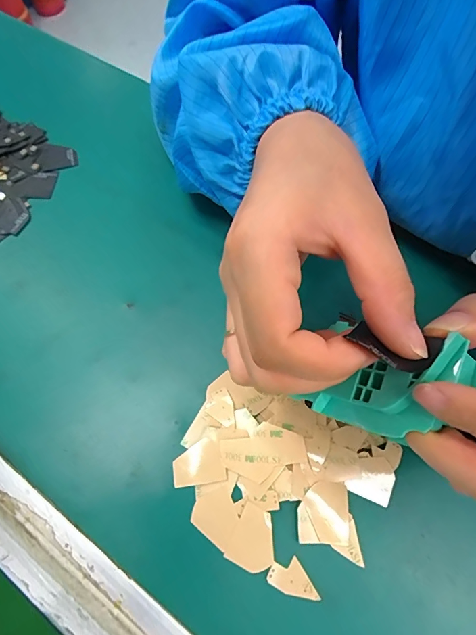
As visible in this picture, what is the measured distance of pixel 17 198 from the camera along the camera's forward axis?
29.7cm

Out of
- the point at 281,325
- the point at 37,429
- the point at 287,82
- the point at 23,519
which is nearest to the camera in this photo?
the point at 281,325

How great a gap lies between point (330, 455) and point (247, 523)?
0.191ft

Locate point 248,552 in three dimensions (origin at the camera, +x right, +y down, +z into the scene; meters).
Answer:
(0.005, 0.122, 0.195)

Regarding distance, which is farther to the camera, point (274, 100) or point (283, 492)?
point (283, 492)

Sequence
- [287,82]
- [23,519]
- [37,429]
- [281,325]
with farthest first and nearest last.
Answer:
[37,429] > [23,519] > [287,82] > [281,325]

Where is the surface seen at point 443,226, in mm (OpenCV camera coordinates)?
(121, -53, 231)

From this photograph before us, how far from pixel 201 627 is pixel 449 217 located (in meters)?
0.255

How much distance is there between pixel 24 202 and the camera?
29.4 centimetres

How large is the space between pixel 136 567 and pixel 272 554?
7.2 cm

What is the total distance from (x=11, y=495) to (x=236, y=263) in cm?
19.0

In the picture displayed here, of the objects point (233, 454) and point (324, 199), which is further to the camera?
point (233, 454)

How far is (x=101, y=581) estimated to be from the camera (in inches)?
7.52

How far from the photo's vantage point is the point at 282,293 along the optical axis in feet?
0.417

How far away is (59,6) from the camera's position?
1.771 meters

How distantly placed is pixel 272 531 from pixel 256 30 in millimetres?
260

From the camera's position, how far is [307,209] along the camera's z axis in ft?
0.447

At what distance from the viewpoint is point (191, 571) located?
196 mm

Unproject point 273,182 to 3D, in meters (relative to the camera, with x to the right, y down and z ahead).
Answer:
(0.013, -0.049, 0.141)

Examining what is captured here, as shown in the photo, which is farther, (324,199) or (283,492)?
(283,492)

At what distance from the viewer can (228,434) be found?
0.715ft

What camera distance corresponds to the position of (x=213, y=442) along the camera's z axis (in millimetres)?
216
